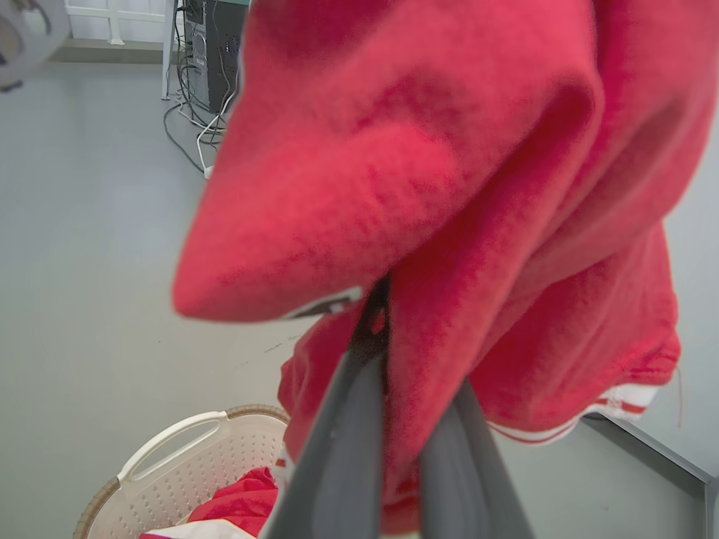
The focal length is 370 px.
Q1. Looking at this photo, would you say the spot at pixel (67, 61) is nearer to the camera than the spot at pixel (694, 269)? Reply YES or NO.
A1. NO

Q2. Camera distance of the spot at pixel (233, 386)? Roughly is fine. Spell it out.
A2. sixty-five centimetres

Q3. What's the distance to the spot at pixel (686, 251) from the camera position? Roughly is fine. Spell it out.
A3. forty-six centimetres

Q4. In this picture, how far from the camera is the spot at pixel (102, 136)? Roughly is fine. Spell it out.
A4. one hundred forty centimetres

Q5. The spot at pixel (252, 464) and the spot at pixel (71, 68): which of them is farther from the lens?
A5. the spot at pixel (71, 68)

